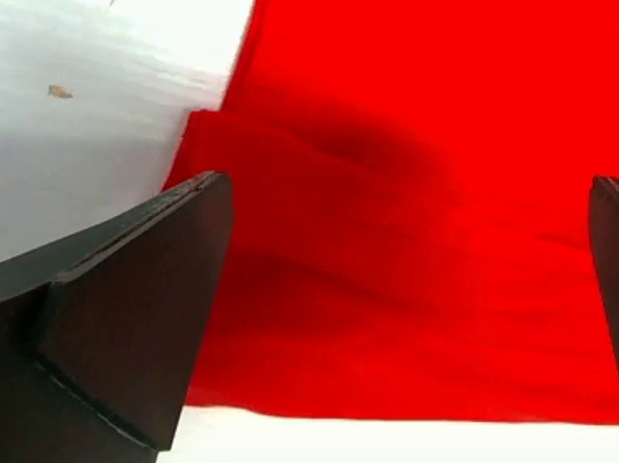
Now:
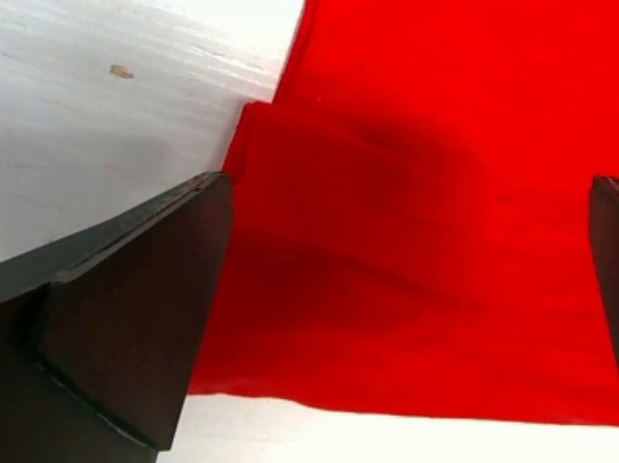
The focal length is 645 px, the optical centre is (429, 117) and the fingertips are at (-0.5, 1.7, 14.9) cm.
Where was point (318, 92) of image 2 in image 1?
[267, 100]
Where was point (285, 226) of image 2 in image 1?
[238, 235]
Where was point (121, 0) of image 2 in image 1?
[57, 21]
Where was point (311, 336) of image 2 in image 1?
[268, 344]
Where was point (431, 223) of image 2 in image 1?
[397, 232]
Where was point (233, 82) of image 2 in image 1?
[175, 98]
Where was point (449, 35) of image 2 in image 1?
[401, 40]
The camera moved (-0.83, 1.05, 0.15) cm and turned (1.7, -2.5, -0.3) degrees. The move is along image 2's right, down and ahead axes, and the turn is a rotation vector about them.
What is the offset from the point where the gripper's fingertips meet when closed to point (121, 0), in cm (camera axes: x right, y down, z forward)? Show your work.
Same point in image 1: (57, 21)
Lens distortion: small
With the camera's turn undone = (57, 21) rotated by (-1.7, 2.5, 0.3) degrees = (95, 41)
Shift in y = 41 - 0 = 41 px
Pixels from centre = 41 - 117 = -76 px
Depth = (focal length · move down - pixels from centre · move ahead) / shift = (645 · 1.05 - (-76) · 0.15) / 41 = (677.25 - (-11.4)) / 41 = 688.65 / 41 = 16.8 cm
Right of the camera = (x - centre x) · depth / focal length = (121 - 429) · 16.8 / 645 = -8.0 cm
Down from the camera = (y - centre y) · depth / focal length = (0 - 117) · 16.8 / 645 = -3.0 cm
From the fingertips = (right, down, depth) - fingertips = (-8.0, -3.0, 16.8) - (-0.5, 1.7, 14.9) = (-7.5, -4.7, 1.9) cm
Between the fingers? no
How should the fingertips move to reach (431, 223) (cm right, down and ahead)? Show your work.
Same point in image 1: (397, 232)
Lens distortion: small
With the camera's turn undone = (397, 232) rotated by (-1.7, 2.5, 0.3) degrees = (424, 252)
Shift in y = 252 - 223 = 29 px
Pixels from centre = 252 - 117 = 135 px
Depth = (focal length · move down - pixels from centre · move ahead) / shift = (645 · 1.05 - 135 · 0.15) / 29 = (677.25 - 20.25) / 29 = 657 / 29 = 22.7 cm
Right of the camera = (x - centre x) · depth / focal length = (431 - 429) · 22.7 / 645 = 0.1 cm
Down from the camera = (y - centre y) · depth / focal length = (223 - 117) · 22.7 / 645 = 3.7 cm
From the fingertips = (right, down, depth) - fingertips = (0.1, 3.7, 22.7) - (-0.5, 1.7, 14.9) = (0.6, 2.0, 7.8) cm
Between the fingers? no
